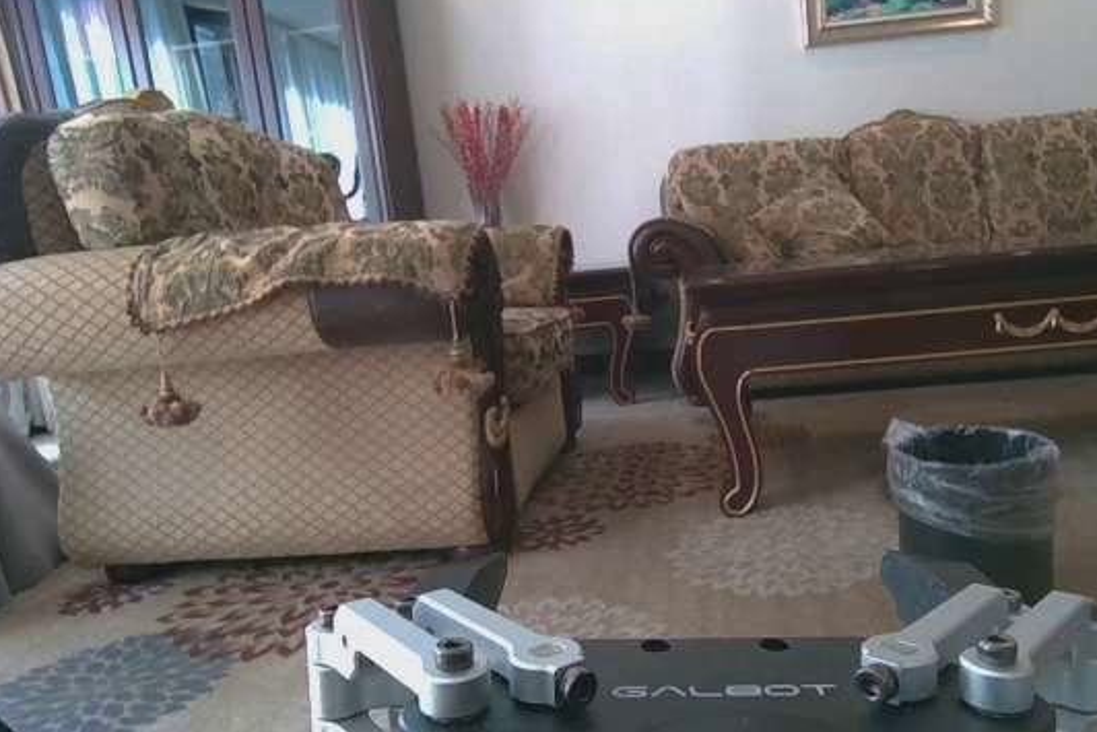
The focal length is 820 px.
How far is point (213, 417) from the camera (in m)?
1.537
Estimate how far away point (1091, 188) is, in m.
3.179
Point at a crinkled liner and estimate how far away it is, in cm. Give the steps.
Location: (978, 483)
Edges: (887, 475), (1055, 489)
Apparent size = √((1055 − 887)² + (489 − 475)²) = 169 px
Physical size ≈ 22.3 cm
Distance from the camera = focal length × physical size ÷ apparent size = 820 × 22.3 ÷ 169 = 108.2 cm
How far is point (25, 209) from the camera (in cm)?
150.7
